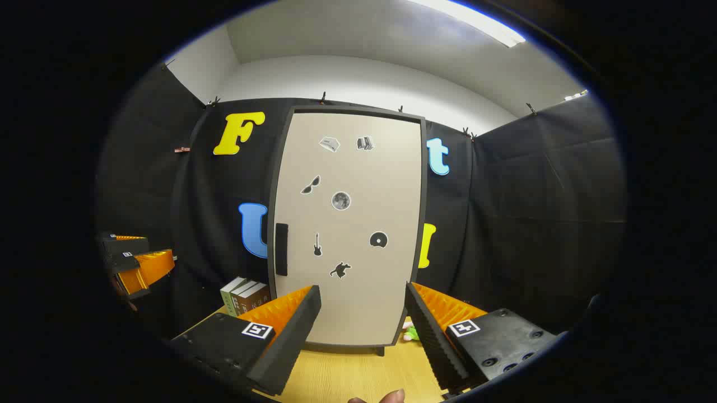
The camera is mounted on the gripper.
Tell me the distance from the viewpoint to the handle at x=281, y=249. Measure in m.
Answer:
0.372 m
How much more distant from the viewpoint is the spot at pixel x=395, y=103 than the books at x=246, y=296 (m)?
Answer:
0.652 m
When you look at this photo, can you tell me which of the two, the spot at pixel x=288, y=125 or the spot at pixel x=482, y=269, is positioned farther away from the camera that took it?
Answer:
the spot at pixel x=482, y=269
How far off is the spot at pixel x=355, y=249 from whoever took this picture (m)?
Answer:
0.416 m
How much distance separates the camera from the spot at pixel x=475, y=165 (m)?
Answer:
1.109 m
